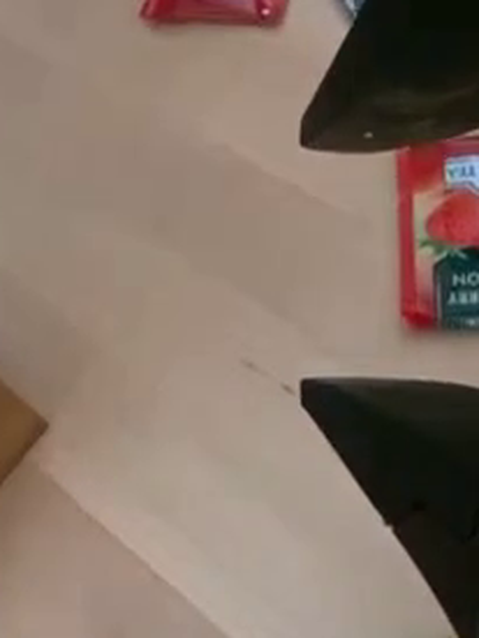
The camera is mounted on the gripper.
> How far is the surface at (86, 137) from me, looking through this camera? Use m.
approximately 0.321 m
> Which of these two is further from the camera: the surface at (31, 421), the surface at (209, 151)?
the surface at (209, 151)
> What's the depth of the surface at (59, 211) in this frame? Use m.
approximately 0.308 m
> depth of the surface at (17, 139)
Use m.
approximately 0.330 m
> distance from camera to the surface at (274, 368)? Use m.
approximately 0.258 m
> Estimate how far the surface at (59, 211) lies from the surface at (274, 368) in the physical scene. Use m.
approximately 0.117 m
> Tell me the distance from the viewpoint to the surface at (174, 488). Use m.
approximately 0.248 m
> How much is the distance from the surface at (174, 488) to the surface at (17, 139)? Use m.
approximately 0.176 m
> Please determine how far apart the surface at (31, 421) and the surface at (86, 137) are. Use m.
approximately 0.129 m
